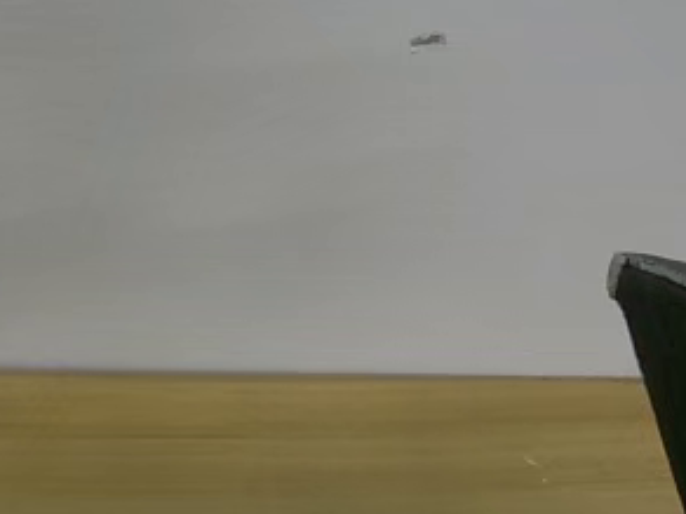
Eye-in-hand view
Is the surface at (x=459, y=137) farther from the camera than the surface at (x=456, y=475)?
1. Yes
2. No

2. No

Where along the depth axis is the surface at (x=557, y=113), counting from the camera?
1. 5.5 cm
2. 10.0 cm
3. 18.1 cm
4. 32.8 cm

3. 18.1 cm

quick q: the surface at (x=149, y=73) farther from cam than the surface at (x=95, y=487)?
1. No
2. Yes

1. No

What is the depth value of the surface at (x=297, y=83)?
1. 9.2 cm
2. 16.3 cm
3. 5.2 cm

2. 16.3 cm

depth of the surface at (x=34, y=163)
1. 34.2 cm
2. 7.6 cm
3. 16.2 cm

3. 16.2 cm

